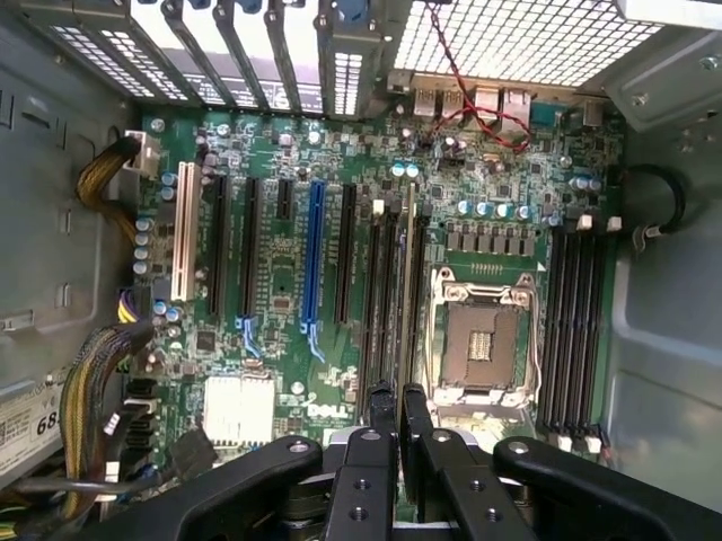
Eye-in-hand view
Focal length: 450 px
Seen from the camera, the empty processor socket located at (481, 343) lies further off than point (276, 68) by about 8 centimeters.
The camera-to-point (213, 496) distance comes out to 8 centimeters.
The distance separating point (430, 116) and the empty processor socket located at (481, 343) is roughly 15 centimeters.
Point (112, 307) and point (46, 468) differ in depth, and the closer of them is point (46, 468).
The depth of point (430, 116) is 28 centimeters.
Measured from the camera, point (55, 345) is 22 centimeters away.
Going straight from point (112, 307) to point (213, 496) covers 23 centimeters.
